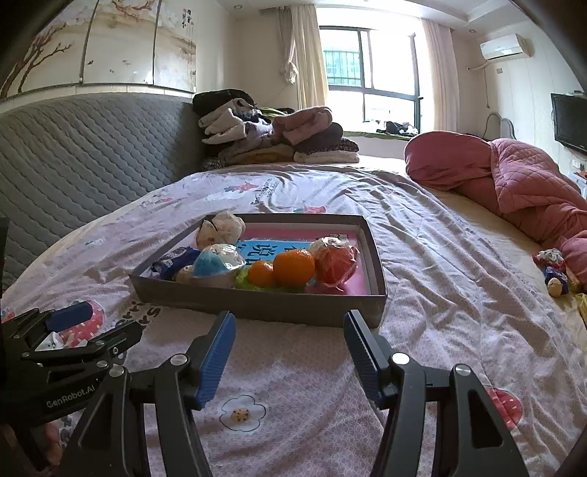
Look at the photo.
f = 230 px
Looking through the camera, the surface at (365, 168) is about 970 mm away.
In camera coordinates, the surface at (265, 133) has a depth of 1319 mm.
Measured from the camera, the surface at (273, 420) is 126 mm away.
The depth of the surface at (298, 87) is 2143 mm.
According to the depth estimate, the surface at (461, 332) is 171 mm from the camera.
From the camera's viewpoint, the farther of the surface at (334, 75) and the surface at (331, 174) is the surface at (334, 75).
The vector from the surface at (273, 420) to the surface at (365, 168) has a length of 1063 mm.
